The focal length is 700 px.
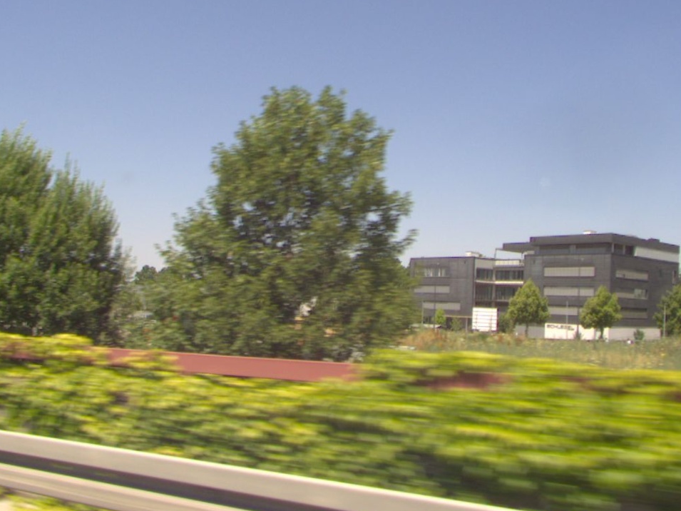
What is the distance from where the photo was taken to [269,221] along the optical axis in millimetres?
15369

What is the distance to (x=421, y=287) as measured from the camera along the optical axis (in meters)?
16.4

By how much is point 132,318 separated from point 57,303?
9.71 feet

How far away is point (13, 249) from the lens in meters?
19.1

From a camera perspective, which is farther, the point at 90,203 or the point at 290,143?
the point at 90,203

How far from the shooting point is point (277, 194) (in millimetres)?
15911

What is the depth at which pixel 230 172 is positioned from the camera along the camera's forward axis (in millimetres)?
16173

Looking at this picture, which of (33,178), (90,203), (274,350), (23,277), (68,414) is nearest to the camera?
(68,414)

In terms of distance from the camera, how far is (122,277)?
21.2 metres

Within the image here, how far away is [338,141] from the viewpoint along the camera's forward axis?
15020 millimetres

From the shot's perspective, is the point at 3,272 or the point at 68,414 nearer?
the point at 68,414

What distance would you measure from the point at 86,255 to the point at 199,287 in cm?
550

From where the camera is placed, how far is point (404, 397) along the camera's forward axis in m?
3.81

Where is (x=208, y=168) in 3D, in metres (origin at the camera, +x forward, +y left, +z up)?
(15.53, 2.96, 1.85)

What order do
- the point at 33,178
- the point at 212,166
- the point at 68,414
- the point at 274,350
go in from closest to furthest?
the point at 68,414 → the point at 274,350 → the point at 212,166 → the point at 33,178

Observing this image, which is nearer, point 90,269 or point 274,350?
point 274,350

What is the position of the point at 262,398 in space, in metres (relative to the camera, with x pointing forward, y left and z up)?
(4.19, 0.48, -0.84)

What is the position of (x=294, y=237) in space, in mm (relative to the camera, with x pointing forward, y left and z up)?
(17976, 1199, 452)

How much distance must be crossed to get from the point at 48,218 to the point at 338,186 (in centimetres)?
900

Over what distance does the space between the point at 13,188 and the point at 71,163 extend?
2.56 metres

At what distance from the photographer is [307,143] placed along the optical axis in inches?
646

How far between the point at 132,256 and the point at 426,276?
33.9 feet

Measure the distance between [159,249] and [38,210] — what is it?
4.12 m
